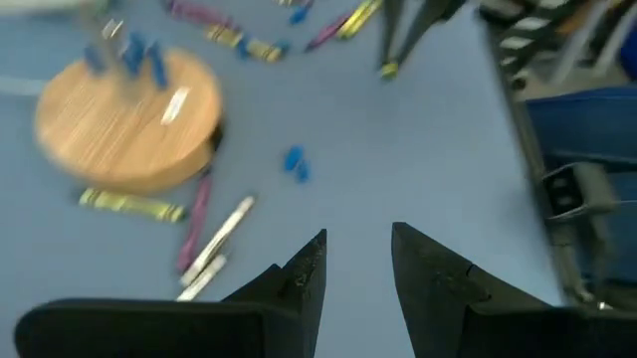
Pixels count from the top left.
distance the surface at (x=32, y=85) and the surface at (x=170, y=202) -> Estimated: 18.2 centimetres.
Would you say the surface at (x=228, y=84) lies more than 20 centimetres from where the camera is? -> yes
What's the distance to the surface at (x=599, y=217) from the camera position? -> Approximately 27.4 centimetres.
Looking at this photo, what's the depth of the surface at (x=112, y=35)? -> 23.0 centimetres from the camera.
How far away from the viewer does the surface at (x=585, y=201) sit? -> I'd estimate 27.0 centimetres.
